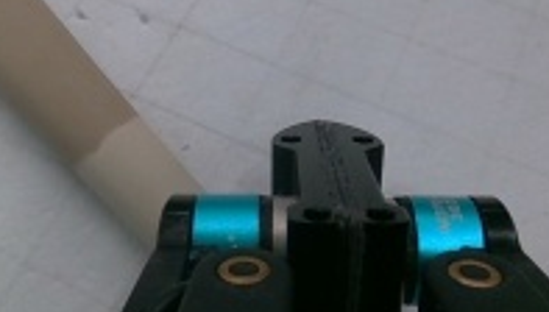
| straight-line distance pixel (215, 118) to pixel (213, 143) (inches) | 0.2 |
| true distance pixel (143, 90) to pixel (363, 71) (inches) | 1.8 |
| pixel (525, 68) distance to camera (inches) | 5.2 |
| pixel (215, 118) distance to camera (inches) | 4.8 |
